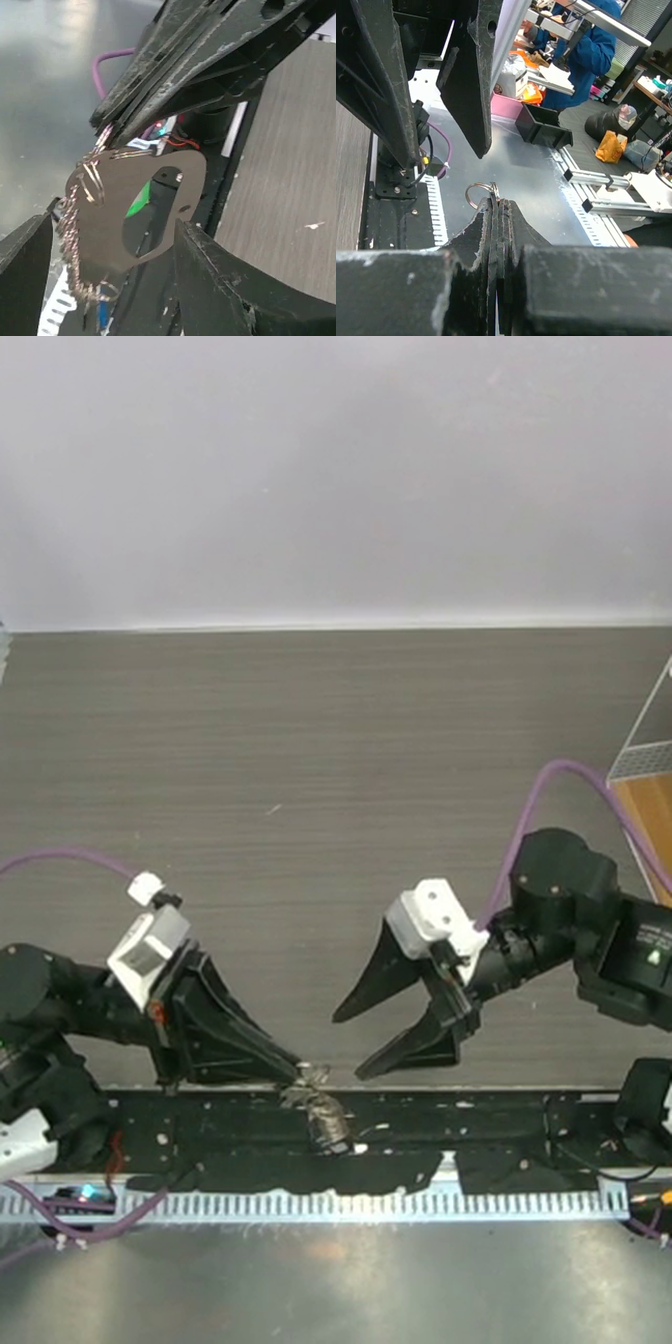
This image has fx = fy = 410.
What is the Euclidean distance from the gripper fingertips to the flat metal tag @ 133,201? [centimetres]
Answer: 4.6 centimeters.
